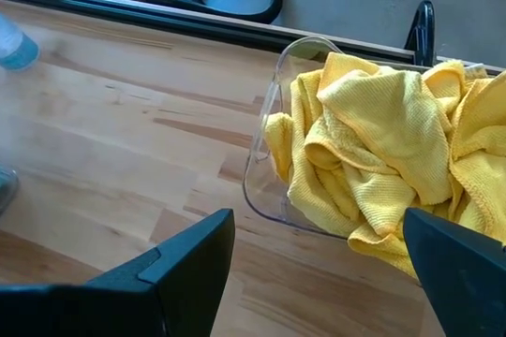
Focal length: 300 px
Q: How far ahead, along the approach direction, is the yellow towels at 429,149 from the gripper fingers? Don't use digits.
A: eleven centimetres
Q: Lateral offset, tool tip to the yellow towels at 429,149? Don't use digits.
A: nine centimetres right
